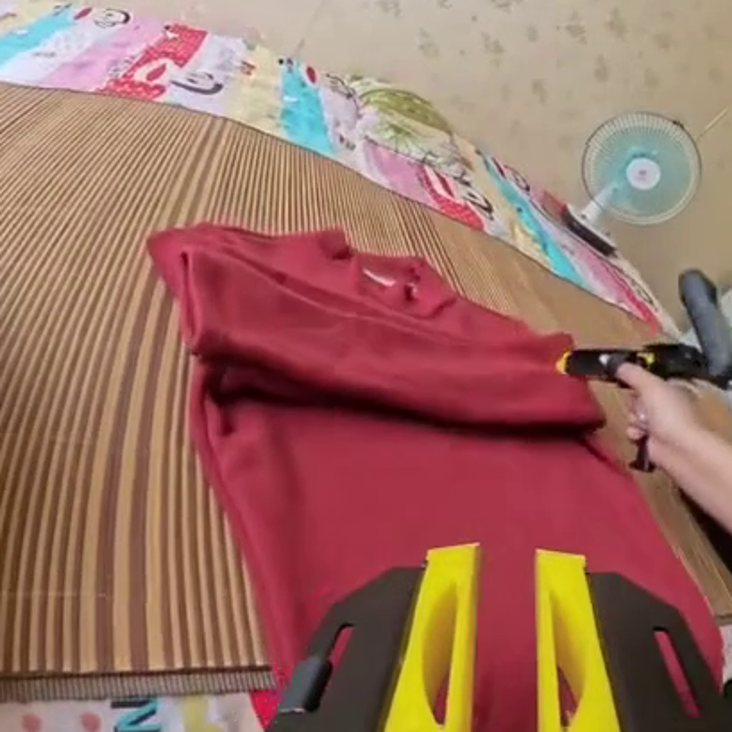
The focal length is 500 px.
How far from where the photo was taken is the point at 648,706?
0.058 m

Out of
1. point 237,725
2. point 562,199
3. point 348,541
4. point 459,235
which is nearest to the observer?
point 237,725

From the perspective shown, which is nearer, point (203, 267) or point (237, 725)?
point (237, 725)

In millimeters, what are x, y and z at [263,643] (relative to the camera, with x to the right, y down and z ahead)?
(-64, 145, 253)

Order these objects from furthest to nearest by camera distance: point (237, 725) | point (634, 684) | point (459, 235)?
point (459, 235) > point (237, 725) > point (634, 684)

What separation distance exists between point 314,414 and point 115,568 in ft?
0.633

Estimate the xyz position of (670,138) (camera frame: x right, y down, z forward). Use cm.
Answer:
(88.8, -82.3, 143.9)

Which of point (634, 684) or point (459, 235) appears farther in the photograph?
point (459, 235)

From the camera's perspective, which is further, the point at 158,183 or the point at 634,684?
the point at 158,183

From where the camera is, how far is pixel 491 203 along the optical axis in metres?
1.336

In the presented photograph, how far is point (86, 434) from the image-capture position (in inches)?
12.36

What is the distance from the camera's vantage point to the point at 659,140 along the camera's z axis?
145.6 centimetres

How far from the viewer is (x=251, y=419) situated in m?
0.364

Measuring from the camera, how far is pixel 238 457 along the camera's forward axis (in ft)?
1.093

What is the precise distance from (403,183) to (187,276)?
76.7 cm

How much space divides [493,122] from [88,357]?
5.522 ft

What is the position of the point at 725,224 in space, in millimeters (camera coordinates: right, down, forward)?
(1526, -783, 1957)

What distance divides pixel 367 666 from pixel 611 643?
4.6cm

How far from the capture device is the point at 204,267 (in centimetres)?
40.9

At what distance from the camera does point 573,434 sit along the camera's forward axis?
1.870ft

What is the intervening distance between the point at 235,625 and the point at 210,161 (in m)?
0.649

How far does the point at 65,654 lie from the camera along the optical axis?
0.207 metres

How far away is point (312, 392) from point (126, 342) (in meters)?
0.153
